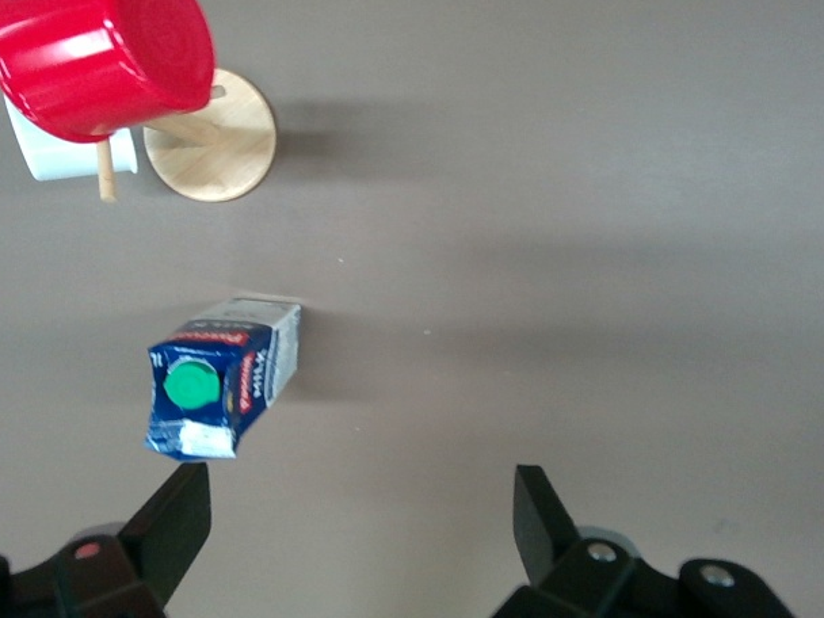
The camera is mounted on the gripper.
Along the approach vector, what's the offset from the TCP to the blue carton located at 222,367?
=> Around 7.4 inches
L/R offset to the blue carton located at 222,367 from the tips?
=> 4.2 inches to the left
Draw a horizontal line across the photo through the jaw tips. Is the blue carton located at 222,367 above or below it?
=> Above
